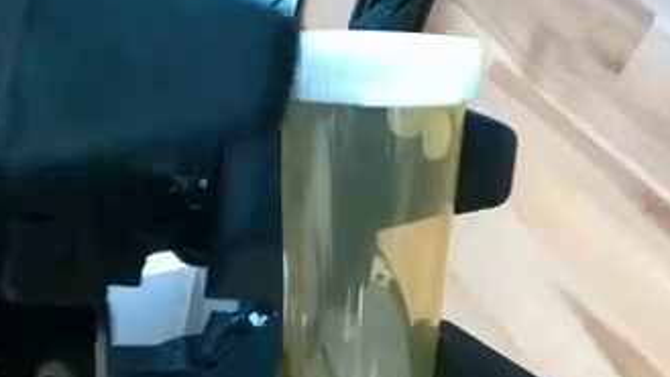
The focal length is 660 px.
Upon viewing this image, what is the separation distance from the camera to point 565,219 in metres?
0.492

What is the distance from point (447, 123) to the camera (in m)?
0.083

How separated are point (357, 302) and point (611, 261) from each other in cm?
42.3

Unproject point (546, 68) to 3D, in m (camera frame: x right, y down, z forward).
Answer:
(0.151, -0.085, 0.490)

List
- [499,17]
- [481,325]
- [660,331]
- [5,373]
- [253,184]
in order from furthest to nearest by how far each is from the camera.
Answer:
[481,325]
[499,17]
[660,331]
[253,184]
[5,373]

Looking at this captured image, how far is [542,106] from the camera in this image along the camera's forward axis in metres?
0.496

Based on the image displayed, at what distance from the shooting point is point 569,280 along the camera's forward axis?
495 mm

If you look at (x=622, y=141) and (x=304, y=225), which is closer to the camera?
(x=304, y=225)

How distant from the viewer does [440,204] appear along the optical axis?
0.287 feet

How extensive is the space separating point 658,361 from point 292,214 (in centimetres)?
43.3

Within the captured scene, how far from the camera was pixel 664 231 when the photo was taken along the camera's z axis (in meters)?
0.432

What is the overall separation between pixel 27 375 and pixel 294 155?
0.076m

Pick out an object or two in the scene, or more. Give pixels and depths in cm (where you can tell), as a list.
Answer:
- clear yellowish medicine bottle (361, 257)
- white cap (385, 68): 8.0 cm

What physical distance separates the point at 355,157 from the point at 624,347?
0.444 metres

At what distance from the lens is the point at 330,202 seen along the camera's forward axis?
0.280 ft

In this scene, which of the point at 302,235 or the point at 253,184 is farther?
the point at 253,184

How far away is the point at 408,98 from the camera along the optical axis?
8.1cm

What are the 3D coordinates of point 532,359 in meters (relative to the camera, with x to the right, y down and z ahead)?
(0.159, 0.138, 0.532)
